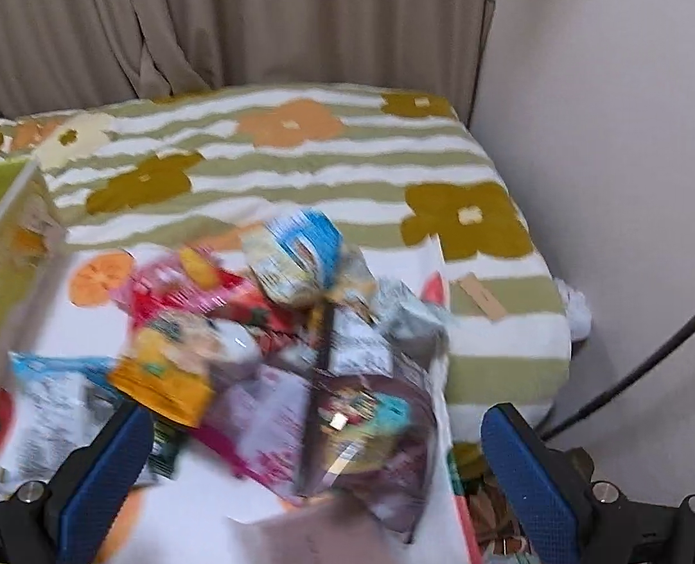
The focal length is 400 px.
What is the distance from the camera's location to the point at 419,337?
0.274 m

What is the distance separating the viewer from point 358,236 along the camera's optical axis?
698 millimetres

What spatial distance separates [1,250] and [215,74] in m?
1.174

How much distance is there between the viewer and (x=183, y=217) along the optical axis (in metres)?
0.709

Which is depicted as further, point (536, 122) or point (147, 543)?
point (536, 122)

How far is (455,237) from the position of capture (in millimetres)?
699

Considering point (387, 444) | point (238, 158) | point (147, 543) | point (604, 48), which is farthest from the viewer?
point (238, 158)

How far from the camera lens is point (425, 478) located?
20.5 centimetres

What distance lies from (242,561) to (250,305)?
19.4cm

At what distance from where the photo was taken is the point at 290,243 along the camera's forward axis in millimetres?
313

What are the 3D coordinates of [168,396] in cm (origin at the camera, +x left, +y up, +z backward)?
(10.6, -6.9, -21.0)

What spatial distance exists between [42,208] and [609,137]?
93.6cm

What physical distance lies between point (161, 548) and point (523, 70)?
121.4 cm

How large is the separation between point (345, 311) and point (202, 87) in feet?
4.154

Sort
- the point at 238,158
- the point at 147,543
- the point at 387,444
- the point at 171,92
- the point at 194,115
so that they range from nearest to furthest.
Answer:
1. the point at 387,444
2. the point at 147,543
3. the point at 238,158
4. the point at 194,115
5. the point at 171,92

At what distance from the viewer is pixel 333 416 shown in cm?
18.8

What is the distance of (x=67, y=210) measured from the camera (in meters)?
0.715

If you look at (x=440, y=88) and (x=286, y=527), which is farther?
(x=440, y=88)

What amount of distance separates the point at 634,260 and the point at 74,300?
2.814 feet

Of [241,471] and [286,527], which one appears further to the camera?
[241,471]

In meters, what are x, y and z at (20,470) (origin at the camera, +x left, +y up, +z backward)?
(0.211, -0.123, -0.167)

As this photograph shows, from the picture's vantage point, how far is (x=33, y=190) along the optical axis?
1.024 feet

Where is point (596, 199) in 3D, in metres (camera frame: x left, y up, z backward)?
(-0.522, 0.174, -0.691)
